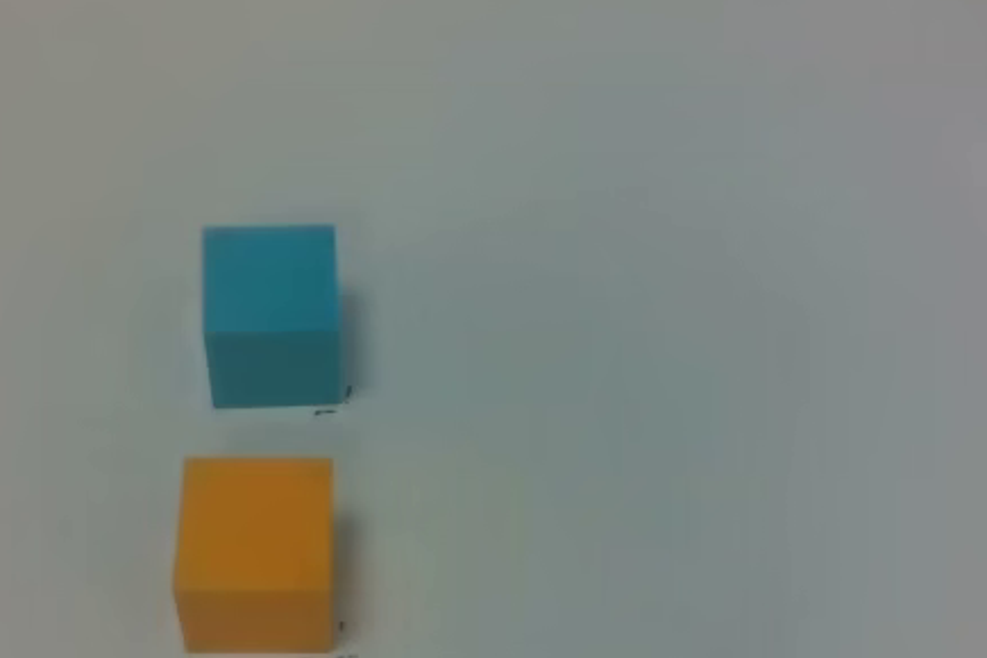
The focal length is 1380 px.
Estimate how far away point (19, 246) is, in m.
0.469
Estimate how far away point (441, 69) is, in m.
0.534
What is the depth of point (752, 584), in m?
0.412
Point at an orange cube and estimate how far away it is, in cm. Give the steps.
Position in the image: (255, 554)
Endpoints: (254, 459), (254, 652)
Apparent size = 652 − 459 = 193 px
Actual size ≈ 5.4 cm
Distance from the camera = focal length × actual size ÷ apparent size = 1380 × 5.4 ÷ 193 = 38.6 cm
